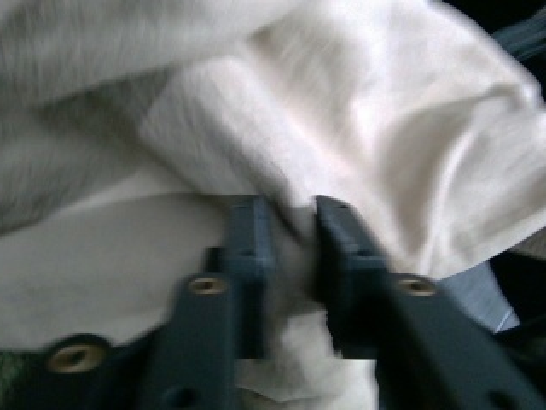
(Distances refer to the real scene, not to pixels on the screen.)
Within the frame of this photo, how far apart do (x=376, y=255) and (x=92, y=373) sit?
5.6 cm

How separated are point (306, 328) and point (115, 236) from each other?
0.063 meters

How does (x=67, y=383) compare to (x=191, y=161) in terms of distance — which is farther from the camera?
(x=191, y=161)

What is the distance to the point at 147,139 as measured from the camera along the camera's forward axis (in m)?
0.101

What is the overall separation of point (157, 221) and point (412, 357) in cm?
8.2

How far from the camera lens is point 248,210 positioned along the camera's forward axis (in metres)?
0.095

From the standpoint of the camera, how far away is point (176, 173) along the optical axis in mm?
109

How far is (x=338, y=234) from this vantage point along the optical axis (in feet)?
0.281

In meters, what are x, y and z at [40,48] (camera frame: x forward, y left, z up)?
(0.083, 0.055, 0.037)

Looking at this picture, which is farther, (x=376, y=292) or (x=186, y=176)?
(x=186, y=176)

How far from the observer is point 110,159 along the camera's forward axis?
0.108 meters

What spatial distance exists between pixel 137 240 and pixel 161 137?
0.033m

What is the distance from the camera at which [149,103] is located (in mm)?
97

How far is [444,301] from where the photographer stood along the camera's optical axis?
67 millimetres

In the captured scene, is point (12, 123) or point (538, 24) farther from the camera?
point (538, 24)

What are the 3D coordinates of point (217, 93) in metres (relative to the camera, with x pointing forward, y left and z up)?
(0.096, 0.015, 0.029)

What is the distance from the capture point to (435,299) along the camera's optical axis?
2.66 inches

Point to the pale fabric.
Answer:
(406, 146)
